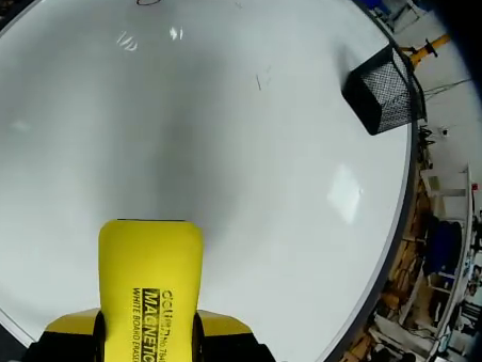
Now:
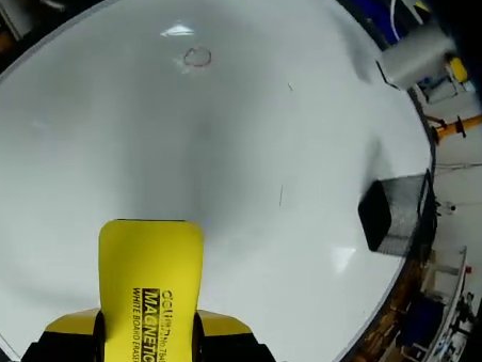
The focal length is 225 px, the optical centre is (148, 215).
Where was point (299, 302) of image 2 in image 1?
[319, 188]
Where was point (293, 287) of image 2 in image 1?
[307, 170]
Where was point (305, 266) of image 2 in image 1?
[310, 146]
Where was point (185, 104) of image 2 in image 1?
[144, 29]
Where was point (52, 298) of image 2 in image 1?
[45, 236]
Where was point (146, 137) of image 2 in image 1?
[114, 58]
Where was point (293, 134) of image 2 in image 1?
[252, 35]
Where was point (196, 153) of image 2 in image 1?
[164, 59]
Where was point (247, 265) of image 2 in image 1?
[248, 148]
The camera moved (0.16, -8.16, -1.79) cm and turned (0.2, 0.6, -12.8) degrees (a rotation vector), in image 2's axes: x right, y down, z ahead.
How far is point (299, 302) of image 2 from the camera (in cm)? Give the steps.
Match in image 1: (319, 188)
Lens distortion: too large to triangulate
Estimated depth ≈ 18.7 cm
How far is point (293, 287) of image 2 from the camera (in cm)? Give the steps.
Match in image 1: (307, 170)
Lens distortion: too large to triangulate
Estimated depth ≈ 18.7 cm
